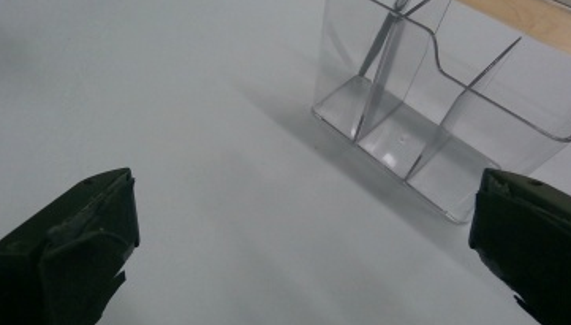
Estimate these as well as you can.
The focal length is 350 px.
Query: Order the organizer near column 440, row 124 and pixel column 293, row 157 by distance to the camera: which is closest?
Result: the organizer near column 440, row 124
Query: Of the two, pixel column 389, row 303 and pixel column 7, row 118, which is closest to the camera?
Result: pixel column 389, row 303
